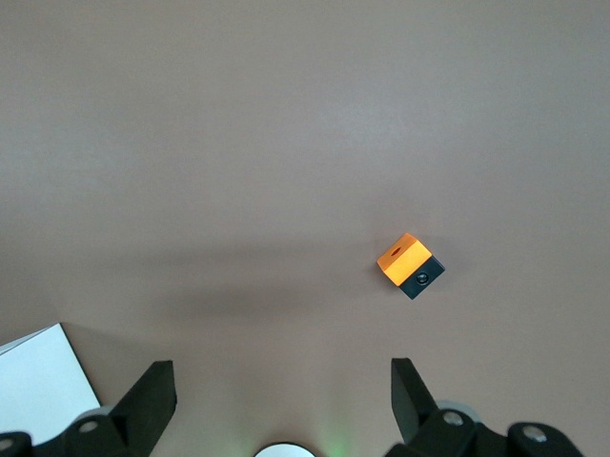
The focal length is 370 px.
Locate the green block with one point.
Not in the image
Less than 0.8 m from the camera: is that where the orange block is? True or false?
True
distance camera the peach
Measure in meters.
Not in view
